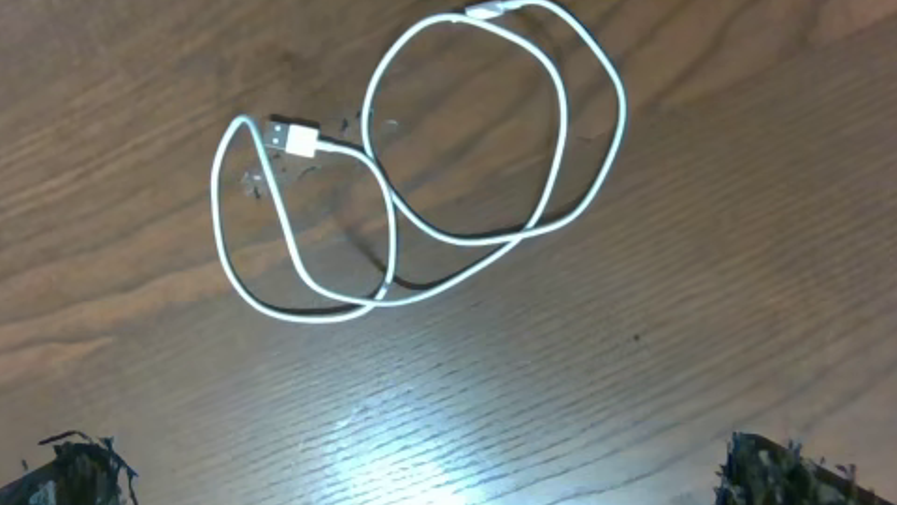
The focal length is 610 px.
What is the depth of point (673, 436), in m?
0.297
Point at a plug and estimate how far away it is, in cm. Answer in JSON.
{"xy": [288, 137], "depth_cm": 29.0}
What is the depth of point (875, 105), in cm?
26.6
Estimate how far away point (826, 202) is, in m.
0.274
